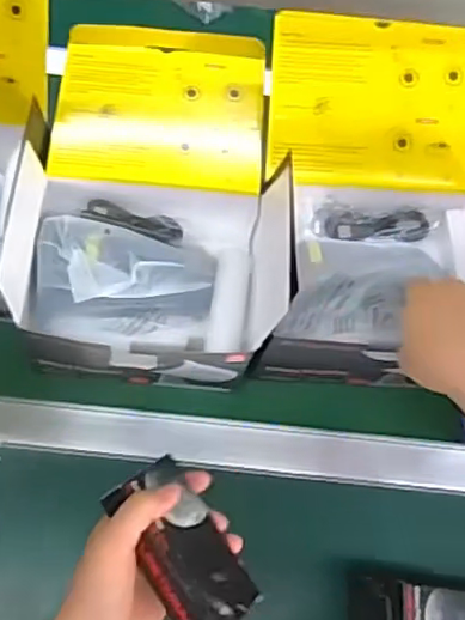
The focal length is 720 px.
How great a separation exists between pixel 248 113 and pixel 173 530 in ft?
1.32

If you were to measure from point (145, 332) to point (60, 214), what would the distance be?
0.13 m

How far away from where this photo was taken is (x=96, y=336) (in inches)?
25.92

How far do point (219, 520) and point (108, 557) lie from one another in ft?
0.29

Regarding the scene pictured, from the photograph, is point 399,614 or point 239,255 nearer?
point 399,614

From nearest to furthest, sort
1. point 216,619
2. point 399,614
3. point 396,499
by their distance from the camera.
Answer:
point 216,619, point 399,614, point 396,499

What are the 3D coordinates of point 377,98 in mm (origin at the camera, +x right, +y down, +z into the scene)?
(135, -200, 678)

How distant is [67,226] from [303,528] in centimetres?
42.6

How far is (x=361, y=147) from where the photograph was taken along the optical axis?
2.253 feet

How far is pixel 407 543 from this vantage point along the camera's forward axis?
0.80 meters

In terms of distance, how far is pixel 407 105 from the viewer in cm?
68.2

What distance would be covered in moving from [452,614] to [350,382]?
0.24 meters

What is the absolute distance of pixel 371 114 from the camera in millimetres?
680

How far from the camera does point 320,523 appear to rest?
0.82 m

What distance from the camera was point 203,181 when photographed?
67.9 centimetres

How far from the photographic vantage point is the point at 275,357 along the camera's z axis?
0.71 m

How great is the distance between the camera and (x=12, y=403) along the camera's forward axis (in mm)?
705

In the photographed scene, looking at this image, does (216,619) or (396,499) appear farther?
(396,499)

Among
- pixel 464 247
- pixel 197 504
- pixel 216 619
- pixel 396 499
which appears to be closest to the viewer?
pixel 216 619

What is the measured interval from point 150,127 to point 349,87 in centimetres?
19.2

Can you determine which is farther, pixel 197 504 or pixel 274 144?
pixel 274 144

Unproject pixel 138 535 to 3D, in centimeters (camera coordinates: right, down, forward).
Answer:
(-5.8, 13.3, 44.3)

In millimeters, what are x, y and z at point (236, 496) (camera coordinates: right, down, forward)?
(1, 207, 844)
